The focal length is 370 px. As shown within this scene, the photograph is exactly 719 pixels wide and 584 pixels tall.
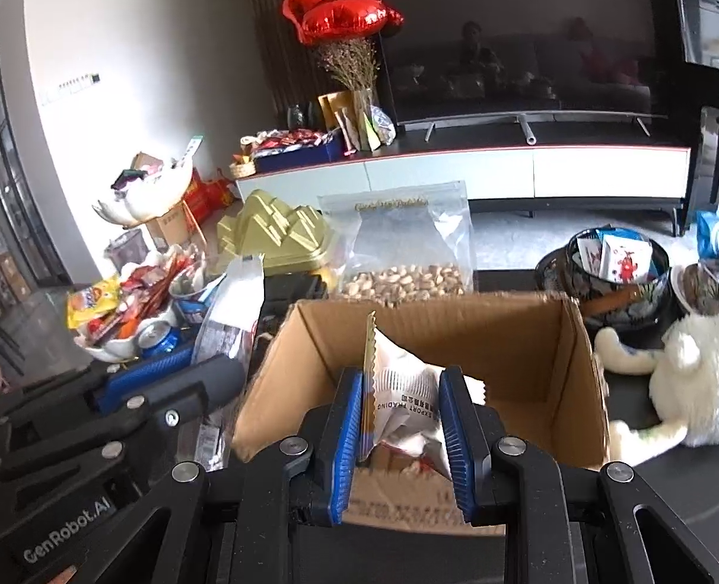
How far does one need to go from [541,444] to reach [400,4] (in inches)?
62.72

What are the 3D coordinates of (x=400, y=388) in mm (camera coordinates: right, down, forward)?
(14, 34, 125)

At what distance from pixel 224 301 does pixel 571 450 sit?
25.7 centimetres

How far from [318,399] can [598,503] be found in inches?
12.44

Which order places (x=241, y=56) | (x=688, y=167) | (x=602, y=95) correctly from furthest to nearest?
(x=241, y=56)
(x=602, y=95)
(x=688, y=167)

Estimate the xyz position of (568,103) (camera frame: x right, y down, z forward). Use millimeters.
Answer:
(873, -810, 1224)

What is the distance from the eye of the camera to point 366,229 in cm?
49.6

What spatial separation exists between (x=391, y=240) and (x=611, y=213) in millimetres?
1339

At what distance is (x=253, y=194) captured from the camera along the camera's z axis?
51.5 centimetres

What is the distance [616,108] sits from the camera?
1.15 m

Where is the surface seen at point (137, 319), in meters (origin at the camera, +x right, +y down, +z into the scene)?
(-0.343, 0.045, 0.486)

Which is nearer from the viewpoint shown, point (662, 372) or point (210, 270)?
point (662, 372)

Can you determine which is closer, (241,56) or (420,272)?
(420,272)

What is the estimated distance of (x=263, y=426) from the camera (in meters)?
0.26

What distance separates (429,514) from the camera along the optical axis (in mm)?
218

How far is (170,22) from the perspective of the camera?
2.04m

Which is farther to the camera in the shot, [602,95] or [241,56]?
[241,56]

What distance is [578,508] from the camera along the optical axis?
0.06 m

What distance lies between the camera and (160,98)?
2.18m

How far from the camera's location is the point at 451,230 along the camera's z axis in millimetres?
462

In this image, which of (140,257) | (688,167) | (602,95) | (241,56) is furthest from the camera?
(241,56)

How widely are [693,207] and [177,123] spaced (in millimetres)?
3286

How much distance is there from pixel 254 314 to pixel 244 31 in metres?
3.95
